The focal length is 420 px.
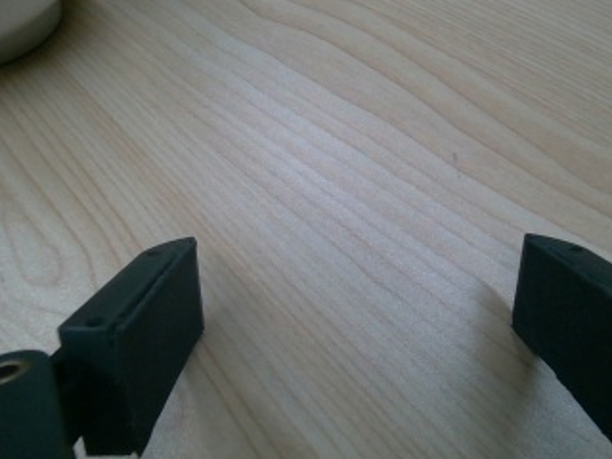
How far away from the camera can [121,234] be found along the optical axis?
0.12 metres

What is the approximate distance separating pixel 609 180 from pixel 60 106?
17.7cm

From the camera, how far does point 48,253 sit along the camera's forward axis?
115 mm

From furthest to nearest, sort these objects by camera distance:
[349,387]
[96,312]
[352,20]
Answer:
[352,20] > [349,387] > [96,312]

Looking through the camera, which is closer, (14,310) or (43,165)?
(14,310)

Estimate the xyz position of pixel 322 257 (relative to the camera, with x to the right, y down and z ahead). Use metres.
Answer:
(0.004, 0.007, 0.112)

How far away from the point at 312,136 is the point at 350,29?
0.06 metres

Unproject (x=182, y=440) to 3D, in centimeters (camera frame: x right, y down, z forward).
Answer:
(-2.7, 4.6, 9.1)

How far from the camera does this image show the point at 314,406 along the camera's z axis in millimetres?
94

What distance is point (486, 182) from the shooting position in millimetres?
122

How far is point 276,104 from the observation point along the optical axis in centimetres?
13.9

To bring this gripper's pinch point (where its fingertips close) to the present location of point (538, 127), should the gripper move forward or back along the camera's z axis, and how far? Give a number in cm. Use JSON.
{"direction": "forward", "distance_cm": 2.0}

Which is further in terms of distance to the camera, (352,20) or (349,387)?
(352,20)

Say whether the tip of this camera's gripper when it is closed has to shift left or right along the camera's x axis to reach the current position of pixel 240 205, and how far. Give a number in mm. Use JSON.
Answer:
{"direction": "left", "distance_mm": 33}

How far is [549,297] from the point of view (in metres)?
0.07

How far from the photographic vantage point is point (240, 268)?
0.11 metres

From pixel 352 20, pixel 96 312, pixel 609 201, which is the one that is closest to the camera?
pixel 96 312

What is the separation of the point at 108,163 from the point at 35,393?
91 mm

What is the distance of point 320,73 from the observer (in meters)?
0.15

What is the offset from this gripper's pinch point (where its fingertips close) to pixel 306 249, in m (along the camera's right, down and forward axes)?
(-0.014, -0.001, 0.001)

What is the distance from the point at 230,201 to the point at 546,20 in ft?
0.47

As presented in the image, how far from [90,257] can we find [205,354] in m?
0.04

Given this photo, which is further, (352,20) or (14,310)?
(352,20)

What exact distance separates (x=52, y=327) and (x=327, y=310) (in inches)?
2.68

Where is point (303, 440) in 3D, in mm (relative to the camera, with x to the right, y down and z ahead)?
(-1, 46, 90)

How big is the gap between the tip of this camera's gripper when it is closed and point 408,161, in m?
0.04

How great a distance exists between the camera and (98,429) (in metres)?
0.06
